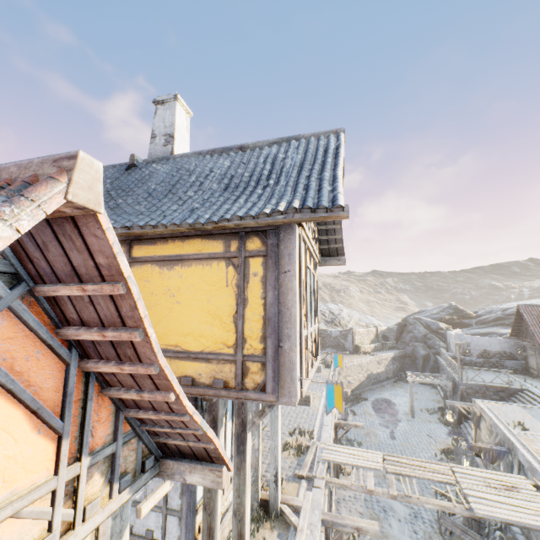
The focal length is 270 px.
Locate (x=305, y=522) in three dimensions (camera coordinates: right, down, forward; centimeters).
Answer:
(87, 628, 671)

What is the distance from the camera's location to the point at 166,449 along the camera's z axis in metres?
3.65

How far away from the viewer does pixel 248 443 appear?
5.13 metres

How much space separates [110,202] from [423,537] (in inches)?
635

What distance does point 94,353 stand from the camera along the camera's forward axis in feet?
8.36

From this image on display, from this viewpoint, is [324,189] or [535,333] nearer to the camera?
[324,189]

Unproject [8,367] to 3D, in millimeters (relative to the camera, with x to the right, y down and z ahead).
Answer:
(-1999, 744, 2061)

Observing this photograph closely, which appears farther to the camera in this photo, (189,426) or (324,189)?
(324,189)

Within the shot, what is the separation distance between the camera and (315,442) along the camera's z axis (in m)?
10.9

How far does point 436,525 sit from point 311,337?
11.8m

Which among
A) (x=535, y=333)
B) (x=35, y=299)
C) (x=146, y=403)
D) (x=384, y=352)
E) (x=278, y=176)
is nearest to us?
(x=35, y=299)

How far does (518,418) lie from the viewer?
46.2 ft

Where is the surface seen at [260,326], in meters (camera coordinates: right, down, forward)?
(-0.17, 0.96, 4.63)

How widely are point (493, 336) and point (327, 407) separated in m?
38.5

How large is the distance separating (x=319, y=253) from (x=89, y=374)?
713cm

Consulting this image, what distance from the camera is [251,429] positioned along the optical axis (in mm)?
5113

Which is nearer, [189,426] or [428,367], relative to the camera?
[189,426]

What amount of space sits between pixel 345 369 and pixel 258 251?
87.0 ft

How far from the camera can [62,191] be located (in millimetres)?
1507

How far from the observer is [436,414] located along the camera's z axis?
2302 centimetres

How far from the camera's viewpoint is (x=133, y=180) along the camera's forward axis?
7492 mm

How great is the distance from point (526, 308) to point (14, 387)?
1213 inches

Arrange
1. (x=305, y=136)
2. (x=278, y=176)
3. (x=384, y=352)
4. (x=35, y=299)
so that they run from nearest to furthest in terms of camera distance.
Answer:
(x=35, y=299) → (x=278, y=176) → (x=305, y=136) → (x=384, y=352)
